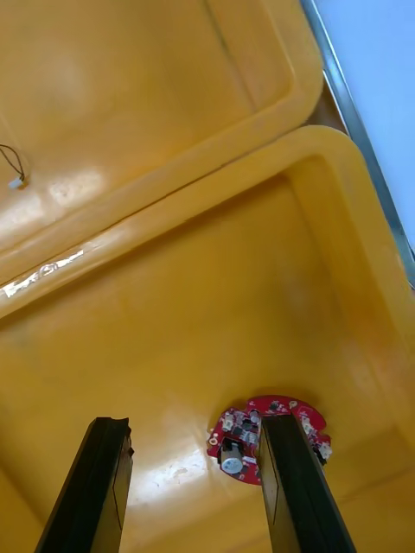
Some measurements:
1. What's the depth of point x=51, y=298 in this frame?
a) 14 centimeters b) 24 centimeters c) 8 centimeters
b) 24 centimeters
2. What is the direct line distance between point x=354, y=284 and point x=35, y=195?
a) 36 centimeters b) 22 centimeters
b) 22 centimeters
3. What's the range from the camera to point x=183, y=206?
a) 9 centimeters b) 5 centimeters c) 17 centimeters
c) 17 centimeters
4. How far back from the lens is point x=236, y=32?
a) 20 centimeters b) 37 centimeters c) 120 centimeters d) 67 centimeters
a) 20 centimeters
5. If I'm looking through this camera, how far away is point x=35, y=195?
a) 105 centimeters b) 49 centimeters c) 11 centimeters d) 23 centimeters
d) 23 centimeters
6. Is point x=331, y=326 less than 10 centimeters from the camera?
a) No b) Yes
a) No
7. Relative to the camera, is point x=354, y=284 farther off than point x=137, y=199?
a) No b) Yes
b) Yes
